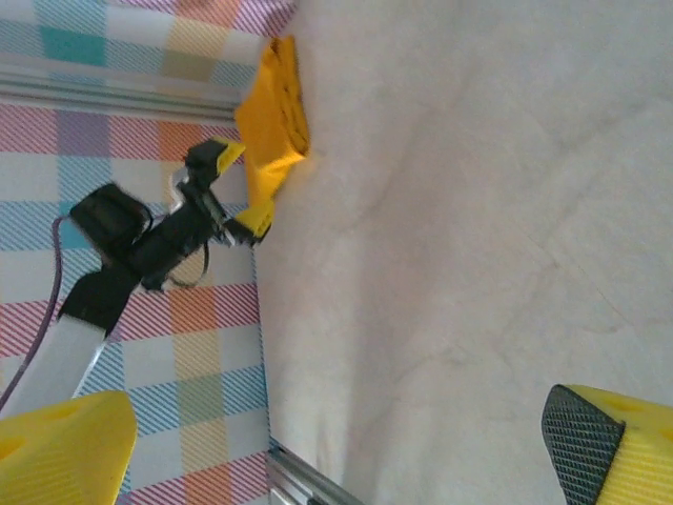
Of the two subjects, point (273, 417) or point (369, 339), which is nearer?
point (369, 339)

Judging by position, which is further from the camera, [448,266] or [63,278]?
[63,278]

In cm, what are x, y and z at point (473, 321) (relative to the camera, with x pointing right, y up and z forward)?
(12.3, -5.8, 35.7)

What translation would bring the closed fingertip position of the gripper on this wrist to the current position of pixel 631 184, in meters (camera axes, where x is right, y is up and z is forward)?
(0.178, 0.077, 0.153)

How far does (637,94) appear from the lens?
0.24m

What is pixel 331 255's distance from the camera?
0.56 m

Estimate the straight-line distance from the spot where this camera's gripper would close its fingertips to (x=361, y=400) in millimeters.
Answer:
452

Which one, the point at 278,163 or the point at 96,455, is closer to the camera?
the point at 96,455

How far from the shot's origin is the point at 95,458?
8.0 cm

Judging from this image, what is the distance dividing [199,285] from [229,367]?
17.8cm

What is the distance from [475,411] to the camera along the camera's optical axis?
35.9 cm

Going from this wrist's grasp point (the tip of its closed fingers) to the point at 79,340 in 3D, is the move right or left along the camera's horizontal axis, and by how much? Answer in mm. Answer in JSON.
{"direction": "left", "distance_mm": 271}

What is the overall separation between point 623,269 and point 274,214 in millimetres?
561

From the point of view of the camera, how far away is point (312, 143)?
0.60 m

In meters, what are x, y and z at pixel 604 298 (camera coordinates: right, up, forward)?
(0.175, -0.028, 0.263)

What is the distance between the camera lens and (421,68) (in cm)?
39.6

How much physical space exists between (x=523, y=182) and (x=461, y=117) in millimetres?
87

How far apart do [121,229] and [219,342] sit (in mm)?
414

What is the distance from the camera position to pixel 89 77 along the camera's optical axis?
2.415 feet

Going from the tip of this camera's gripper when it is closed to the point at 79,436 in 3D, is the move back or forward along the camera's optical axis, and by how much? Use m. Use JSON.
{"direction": "back", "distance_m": 0.018}

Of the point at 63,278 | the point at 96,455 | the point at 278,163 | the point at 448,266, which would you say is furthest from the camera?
the point at 63,278

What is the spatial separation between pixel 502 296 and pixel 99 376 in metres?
0.70

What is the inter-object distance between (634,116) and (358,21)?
1.121 ft

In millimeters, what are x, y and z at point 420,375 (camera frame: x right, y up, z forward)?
(90, -123, 419)

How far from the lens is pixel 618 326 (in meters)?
0.26

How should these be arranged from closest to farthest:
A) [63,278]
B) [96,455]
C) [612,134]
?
[96,455] < [612,134] < [63,278]

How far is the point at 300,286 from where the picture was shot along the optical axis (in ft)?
2.16
